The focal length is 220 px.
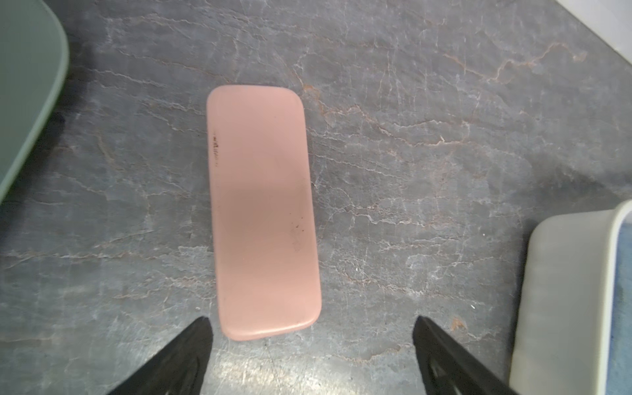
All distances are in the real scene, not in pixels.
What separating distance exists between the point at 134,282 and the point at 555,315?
35.2 centimetres

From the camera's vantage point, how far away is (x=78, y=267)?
0.15 metres

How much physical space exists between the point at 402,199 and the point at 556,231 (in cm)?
16.5

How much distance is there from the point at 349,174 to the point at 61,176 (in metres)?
0.21

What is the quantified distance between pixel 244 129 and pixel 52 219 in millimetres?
137

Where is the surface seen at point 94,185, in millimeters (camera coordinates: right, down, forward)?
(-152, -9, 153)

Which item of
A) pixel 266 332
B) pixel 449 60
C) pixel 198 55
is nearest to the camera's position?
pixel 266 332

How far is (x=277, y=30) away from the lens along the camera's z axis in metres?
0.20

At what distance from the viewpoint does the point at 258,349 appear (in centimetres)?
17.2

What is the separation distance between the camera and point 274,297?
14.9 cm

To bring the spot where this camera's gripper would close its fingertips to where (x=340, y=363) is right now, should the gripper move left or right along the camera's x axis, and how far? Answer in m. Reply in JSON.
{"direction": "right", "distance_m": 0.022}

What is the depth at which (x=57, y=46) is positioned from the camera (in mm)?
135

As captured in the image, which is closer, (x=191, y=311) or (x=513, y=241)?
(x=191, y=311)

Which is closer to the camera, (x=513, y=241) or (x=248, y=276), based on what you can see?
(x=248, y=276)

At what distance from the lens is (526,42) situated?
0.29 m

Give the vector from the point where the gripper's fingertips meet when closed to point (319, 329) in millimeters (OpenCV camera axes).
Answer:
(5, 51, 90)

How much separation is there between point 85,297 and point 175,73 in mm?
162

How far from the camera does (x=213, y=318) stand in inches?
6.51

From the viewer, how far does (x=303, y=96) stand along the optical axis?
199 millimetres

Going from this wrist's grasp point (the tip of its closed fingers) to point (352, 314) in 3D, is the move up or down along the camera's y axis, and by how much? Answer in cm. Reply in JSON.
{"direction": "down", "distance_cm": 4.3}

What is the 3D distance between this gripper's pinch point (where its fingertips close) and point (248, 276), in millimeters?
67

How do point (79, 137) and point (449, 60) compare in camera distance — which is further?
point (449, 60)

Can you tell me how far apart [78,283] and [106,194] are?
57 mm

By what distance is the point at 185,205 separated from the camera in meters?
0.17

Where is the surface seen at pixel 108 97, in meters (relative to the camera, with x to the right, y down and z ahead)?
(-0.148, -0.069, 0.160)

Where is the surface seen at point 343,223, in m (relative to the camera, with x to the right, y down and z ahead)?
(0.026, 0.020, 0.199)

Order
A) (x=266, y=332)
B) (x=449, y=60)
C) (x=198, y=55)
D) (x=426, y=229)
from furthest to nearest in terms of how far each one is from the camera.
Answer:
(x=449, y=60)
(x=426, y=229)
(x=198, y=55)
(x=266, y=332)
